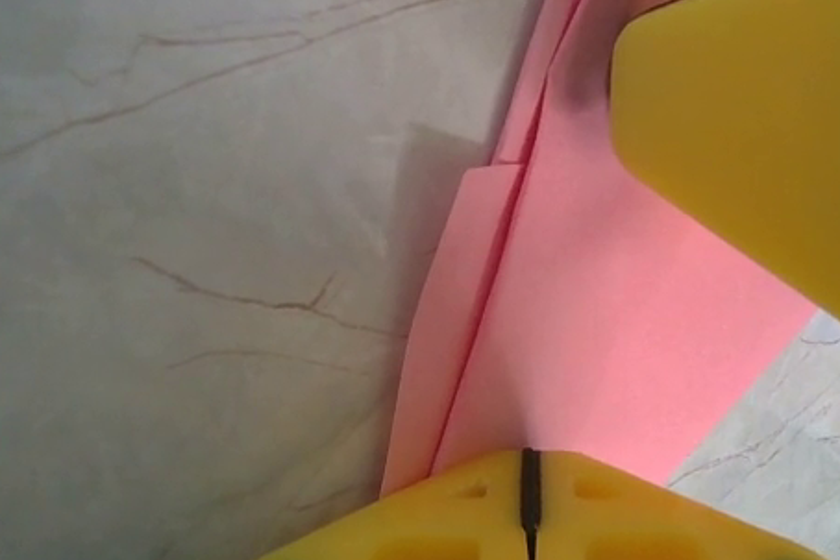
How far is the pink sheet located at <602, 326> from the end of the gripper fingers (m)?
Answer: 0.023 m
